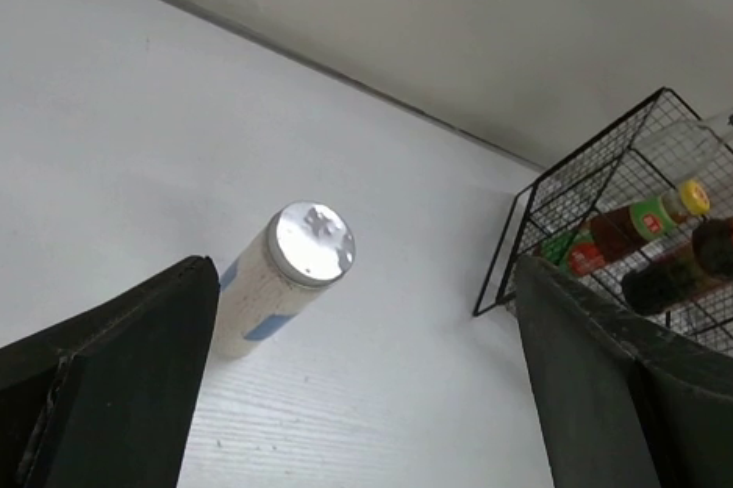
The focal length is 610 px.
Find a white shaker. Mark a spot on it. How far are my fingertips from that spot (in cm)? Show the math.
Where the fingertips would meet: at (364, 268), depth ~ 14.9 cm
White shaker: at (302, 254), depth ~ 36.6 cm
Forward = object depth - fingertip depth = 36.6 - 14.9 = 21.7 cm
Right of the fingertips ~ -4.5 cm
Down from the fingertips ~ 1.5 cm
Total distance = sqrt(forward**2 + right**2 + down**2) = sqrt(21.7**2 + (-4.5)**2 + 1.5**2) = 22.2 cm
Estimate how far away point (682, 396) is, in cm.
6.5
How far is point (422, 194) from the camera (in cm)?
68.9
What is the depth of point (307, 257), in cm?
36.7
